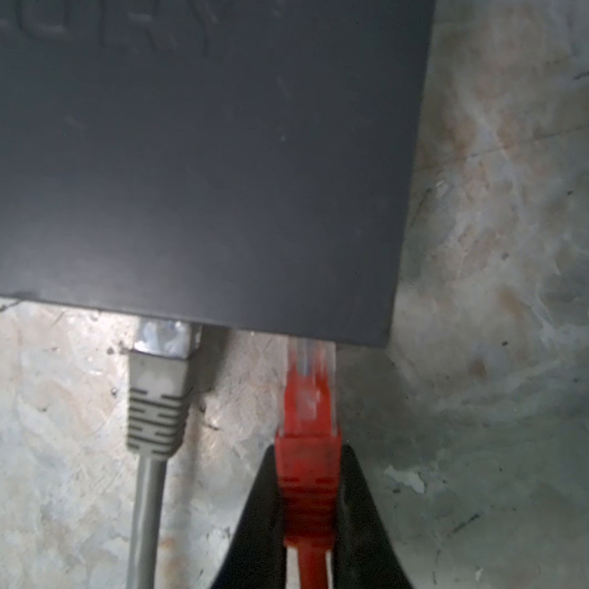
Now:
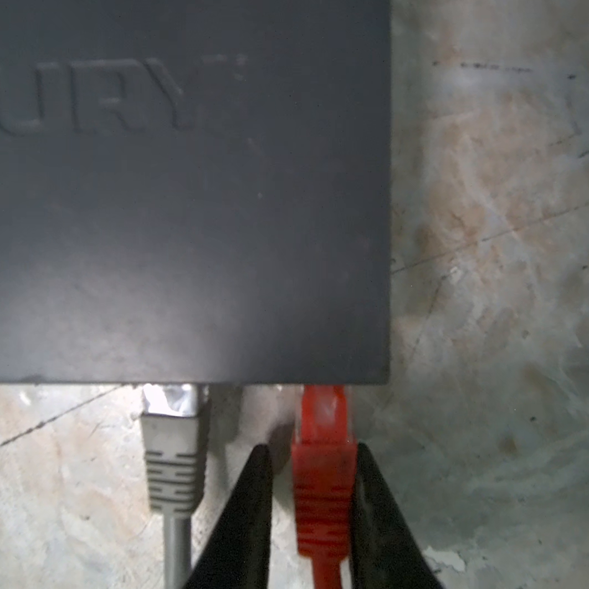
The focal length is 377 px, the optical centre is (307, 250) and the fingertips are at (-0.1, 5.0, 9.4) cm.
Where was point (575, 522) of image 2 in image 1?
[537, 452]
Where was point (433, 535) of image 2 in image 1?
[396, 454]
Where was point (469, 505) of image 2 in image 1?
[434, 426]
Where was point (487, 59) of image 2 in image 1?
out of view
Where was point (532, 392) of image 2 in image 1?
[506, 315]
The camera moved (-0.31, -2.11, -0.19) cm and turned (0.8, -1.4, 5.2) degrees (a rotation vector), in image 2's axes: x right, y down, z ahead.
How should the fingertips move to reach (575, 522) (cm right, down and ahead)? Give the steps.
Same point in image 1: (537, 452)
Lens distortion: small
Without the rotation = (537, 452) rotated by (-0.8, 1.4, -5.2) degrees = (570, 439)
Disparity in y = 439 − 522 = -83 px
Pixels from centre = 439 − 250 = 189 px
Depth = (focal length × move down − pixels from centre × move ahead) ÷ disparity = (377 × (-2.11) − 189 × (-0.19)) ÷ (-83) = (-795.47 − (-35.91)) ÷ (-83) = -759.56 ÷ (-83) = 9.2 cm
Right of the camera ≈ 6.5 cm
Down from the camera ≈ 6.2 cm
Offset = (right, down, depth) − fingertips = (6.5, 6.2, 9.2) − (-0.1, 5.0, 9.4) = (6.6, 1.2, -0.2) cm
Is that point where the fingertips would close? no
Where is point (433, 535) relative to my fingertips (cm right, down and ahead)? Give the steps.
Same point in image 1: (396, 454)
Lens distortion: small
Without the rotation = (396, 454) rotated by (-0.8, 1.4, -5.2) degrees = (425, 453)
Disparity in y = 453 − 535 = -82 px
Pixels from centre = 453 − 250 = 203 px
Depth = (focal length × move down − pixels from centre × move ahead) ÷ disparity = (377 × (-2.11) − 203 × (-0.19)) ÷ (-82) = (-795.47 − (-38.57)) ÷ (-82) = -756.9 ÷ (-82) = 9.2 cm
Right of the camera ≈ 3.1 cm
Down from the camera ≈ 6.6 cm
Offset = (right, down, depth) − fingertips = (3.1, 6.6, 9.2) − (-0.1, 5.0, 9.4) = (3.2, 1.6, -0.2) cm
Is that point where the fingertips would close? maybe
